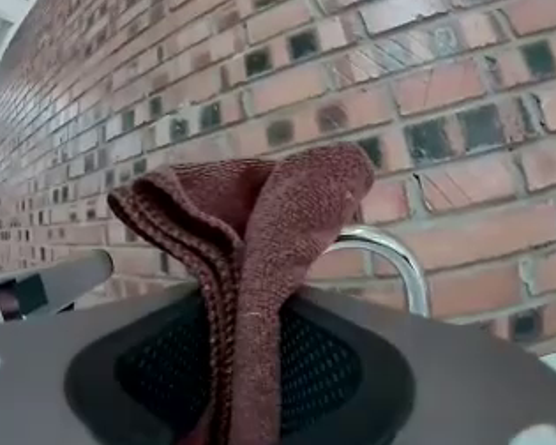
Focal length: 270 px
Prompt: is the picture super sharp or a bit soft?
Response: it's a bit soft, with fine details slightly smeared.

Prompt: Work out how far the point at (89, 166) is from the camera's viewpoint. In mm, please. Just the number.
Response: 572

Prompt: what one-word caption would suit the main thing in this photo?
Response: cloth

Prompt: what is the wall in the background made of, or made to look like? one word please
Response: brick

